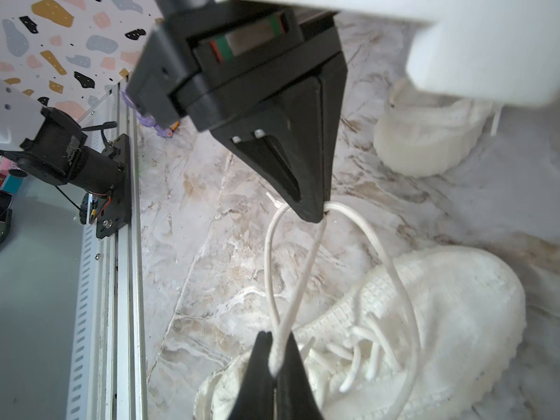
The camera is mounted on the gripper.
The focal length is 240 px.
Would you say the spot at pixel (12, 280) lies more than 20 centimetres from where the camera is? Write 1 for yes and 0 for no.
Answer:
1
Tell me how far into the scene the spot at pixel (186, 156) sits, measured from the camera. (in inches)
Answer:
14.7
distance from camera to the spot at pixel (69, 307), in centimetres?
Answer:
36.2
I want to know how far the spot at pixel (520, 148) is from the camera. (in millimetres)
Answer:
196
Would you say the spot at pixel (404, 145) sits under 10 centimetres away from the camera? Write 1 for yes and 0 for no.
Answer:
0
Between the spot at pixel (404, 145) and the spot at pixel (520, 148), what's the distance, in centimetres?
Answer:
9.6
